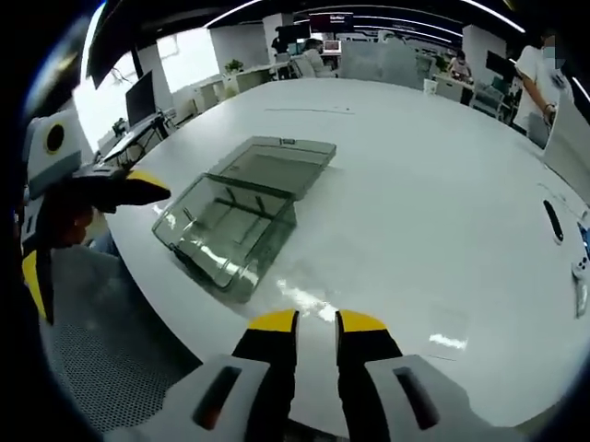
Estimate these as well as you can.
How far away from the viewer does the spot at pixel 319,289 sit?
about 17.9 centimetres
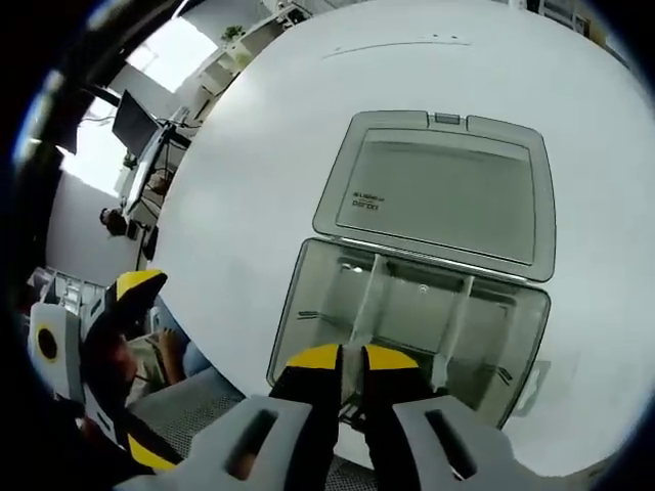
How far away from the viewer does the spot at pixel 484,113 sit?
about 15.6 centimetres
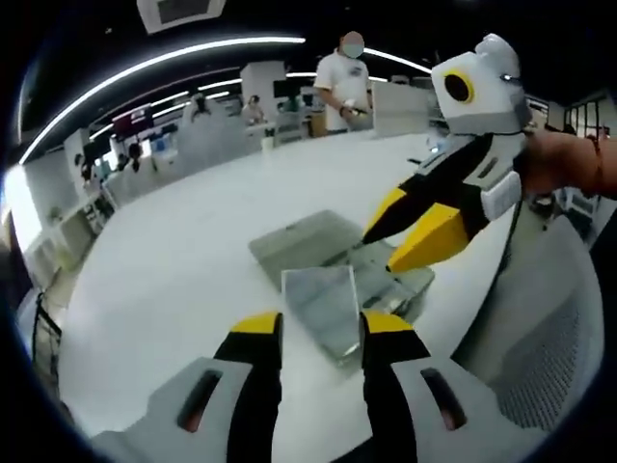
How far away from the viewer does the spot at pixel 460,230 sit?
about 9.2 centimetres
